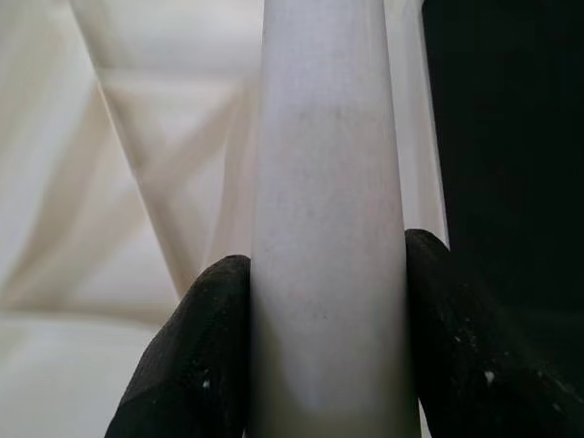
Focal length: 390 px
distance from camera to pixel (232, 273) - 8 cm
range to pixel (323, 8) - 9 cm
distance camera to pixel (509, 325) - 6 cm
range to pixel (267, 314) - 8 cm
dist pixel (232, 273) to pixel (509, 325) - 5 cm
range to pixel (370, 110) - 9 cm
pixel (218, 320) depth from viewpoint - 7 cm
